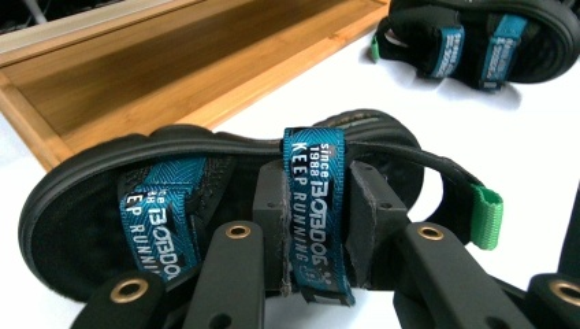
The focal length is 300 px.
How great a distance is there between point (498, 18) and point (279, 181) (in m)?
0.288

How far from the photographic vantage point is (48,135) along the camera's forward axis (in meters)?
0.230

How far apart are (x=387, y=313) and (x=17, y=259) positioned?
0.221 metres

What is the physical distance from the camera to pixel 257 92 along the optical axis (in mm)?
276

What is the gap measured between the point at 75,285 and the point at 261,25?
0.343 m

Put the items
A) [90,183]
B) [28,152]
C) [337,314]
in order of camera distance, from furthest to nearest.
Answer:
1. [28,152]
2. [337,314]
3. [90,183]

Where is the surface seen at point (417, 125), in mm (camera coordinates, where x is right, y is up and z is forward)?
(116, 36, 268)

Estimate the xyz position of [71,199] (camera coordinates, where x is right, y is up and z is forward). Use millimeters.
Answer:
(-70, -11, 95)

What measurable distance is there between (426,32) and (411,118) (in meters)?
0.089

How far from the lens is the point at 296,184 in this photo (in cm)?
9.8

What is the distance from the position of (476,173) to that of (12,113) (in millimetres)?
382

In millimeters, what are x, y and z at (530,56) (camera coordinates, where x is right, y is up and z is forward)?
(217, 97, 266)

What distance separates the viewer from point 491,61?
0.872ft

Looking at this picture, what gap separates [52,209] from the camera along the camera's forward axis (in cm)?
9.2

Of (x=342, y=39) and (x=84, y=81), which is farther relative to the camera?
(x=342, y=39)

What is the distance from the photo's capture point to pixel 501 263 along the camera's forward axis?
187 mm

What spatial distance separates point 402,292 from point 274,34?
0.341 metres

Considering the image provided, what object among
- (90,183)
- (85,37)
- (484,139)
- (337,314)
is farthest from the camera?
(85,37)

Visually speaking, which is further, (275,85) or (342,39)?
(342,39)

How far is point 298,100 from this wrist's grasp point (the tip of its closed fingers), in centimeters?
18.3

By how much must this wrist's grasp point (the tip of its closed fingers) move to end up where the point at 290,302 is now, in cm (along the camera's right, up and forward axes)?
(-0.9, -7.1, 5.7)

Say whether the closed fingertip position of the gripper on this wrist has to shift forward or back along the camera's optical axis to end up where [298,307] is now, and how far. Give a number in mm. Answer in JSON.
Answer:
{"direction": "forward", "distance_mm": 55}

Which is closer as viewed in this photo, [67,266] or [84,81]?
[67,266]

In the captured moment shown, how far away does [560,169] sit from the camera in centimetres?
24.1

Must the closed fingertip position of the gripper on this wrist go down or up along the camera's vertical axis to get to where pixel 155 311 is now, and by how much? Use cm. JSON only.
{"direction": "down", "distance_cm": 1.9}

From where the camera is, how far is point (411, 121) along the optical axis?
0.271 metres

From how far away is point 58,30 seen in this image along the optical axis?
33.9 centimetres
